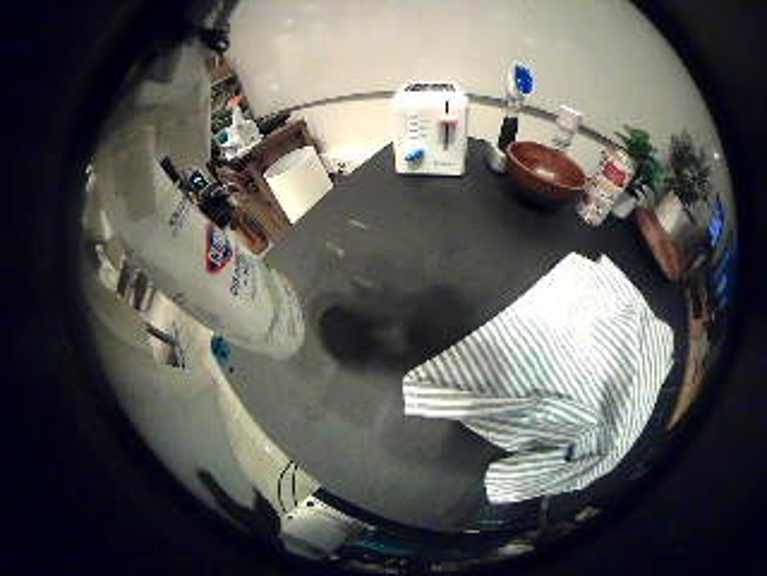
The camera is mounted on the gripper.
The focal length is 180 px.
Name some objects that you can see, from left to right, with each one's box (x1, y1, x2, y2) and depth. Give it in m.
brown wooden box: [213, 120, 314, 242]; 0.733 m
white paper towel roll: [264, 146, 333, 223]; 0.714 m
white toaster: [393, 82, 467, 175]; 0.306 m
brown wooden bowl: [506, 142, 587, 206]; 0.354 m

